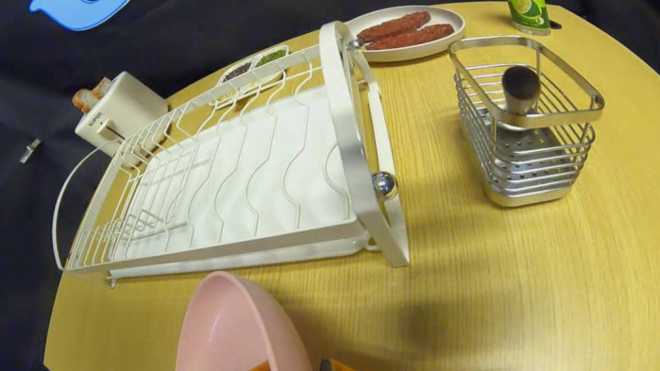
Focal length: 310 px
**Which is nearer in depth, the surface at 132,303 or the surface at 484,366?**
the surface at 484,366

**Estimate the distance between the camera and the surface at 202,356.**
20.2cm

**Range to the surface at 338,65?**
16.2cm

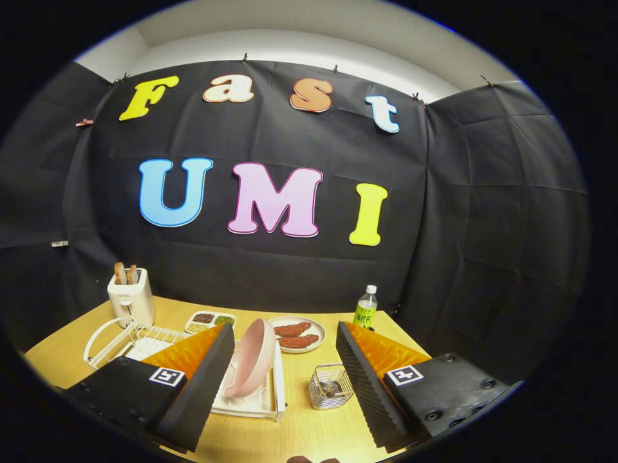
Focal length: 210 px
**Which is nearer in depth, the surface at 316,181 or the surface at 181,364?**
the surface at 181,364

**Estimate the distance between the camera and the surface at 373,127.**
90.8cm

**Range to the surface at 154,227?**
67.8cm

